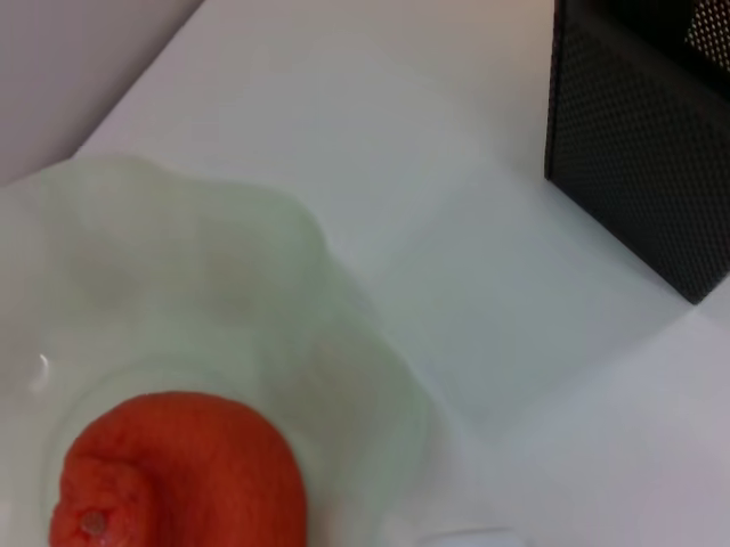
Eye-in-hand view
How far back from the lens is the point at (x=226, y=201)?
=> Roughly 9.2 in from the viewpoint.
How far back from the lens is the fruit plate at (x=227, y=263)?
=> Roughly 9.8 in from the viewpoint.
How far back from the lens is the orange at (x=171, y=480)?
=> Roughly 8.4 in from the viewpoint.
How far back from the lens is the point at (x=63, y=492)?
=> Roughly 7.9 in from the viewpoint.
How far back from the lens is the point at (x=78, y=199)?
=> Roughly 9.8 in from the viewpoint.
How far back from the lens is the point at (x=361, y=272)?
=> Roughly 10.6 in from the viewpoint.
